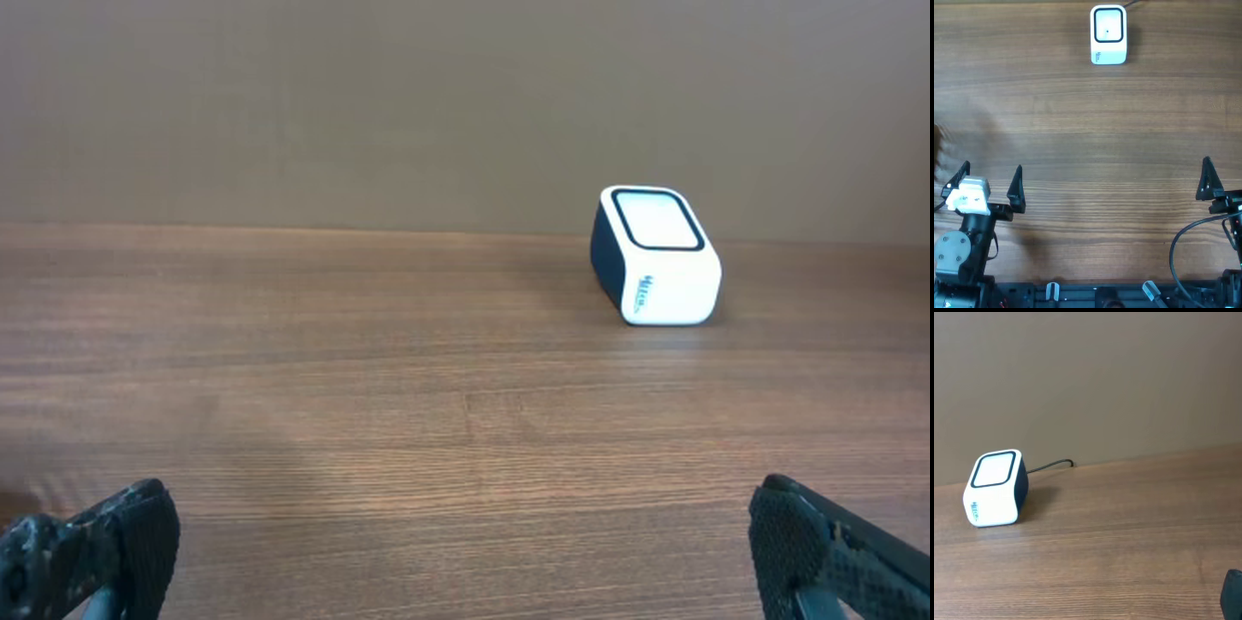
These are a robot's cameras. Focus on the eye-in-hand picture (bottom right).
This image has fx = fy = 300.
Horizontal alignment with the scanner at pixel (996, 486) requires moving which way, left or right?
Going by the photo, left.
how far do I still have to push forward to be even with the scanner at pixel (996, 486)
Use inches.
It's 14 inches.
